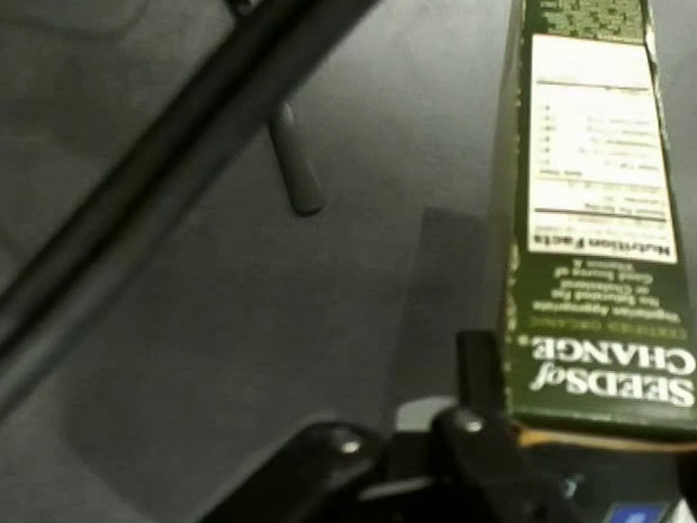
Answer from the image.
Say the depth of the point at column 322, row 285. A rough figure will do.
38 cm

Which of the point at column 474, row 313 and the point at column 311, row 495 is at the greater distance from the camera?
the point at column 474, row 313

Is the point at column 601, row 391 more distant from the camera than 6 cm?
yes

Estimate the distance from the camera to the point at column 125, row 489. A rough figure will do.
37 cm

